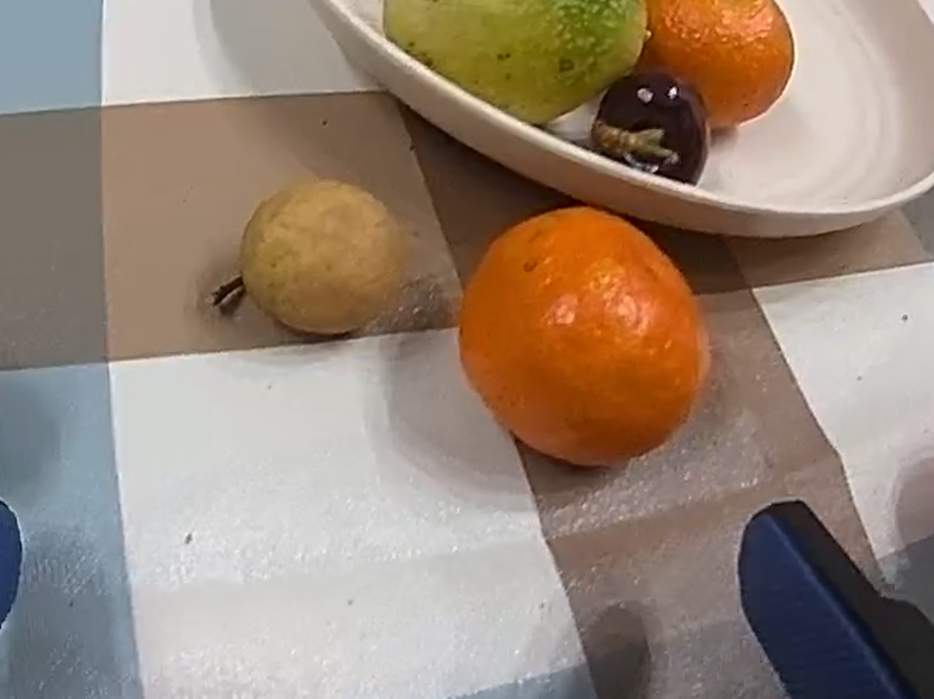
I'd like to know which is nearer the camera: the white plate or the green-yellow fruit at pixel [326, 254].
The green-yellow fruit
check: width of the green-yellow fruit at pixel [326, 254] < 20 millimetres? Answer yes or no.
No
